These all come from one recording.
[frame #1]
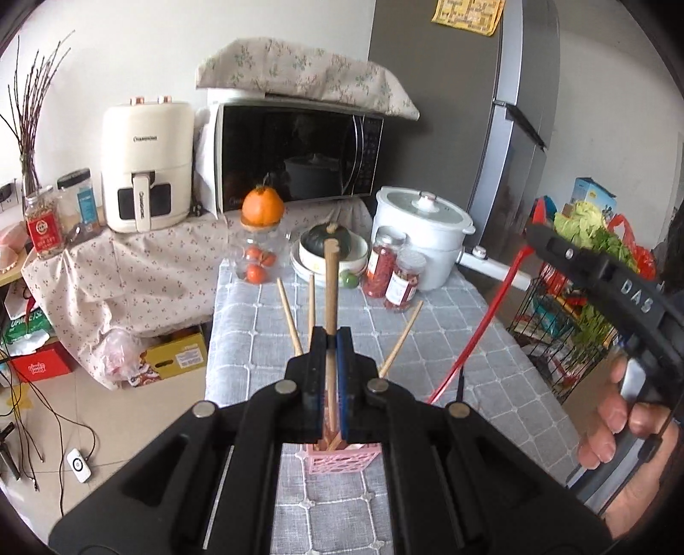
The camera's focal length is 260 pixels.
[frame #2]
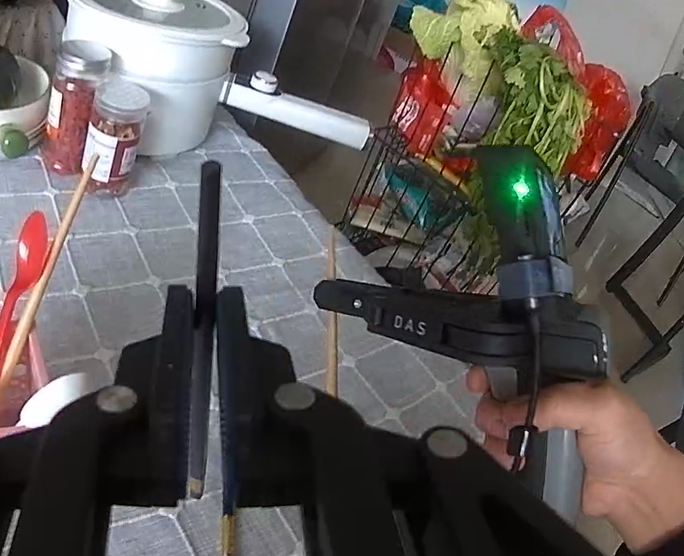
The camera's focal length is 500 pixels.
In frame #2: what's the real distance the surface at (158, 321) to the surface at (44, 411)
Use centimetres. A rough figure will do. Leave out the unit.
24

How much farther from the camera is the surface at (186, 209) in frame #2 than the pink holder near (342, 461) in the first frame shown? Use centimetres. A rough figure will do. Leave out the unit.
32

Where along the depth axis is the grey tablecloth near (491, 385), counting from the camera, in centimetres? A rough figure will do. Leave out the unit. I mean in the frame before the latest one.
37

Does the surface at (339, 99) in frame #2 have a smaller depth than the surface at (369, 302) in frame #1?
No.

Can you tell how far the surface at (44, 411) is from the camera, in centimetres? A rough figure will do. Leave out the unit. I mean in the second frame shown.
18

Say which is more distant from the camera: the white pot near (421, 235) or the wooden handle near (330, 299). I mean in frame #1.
white pot

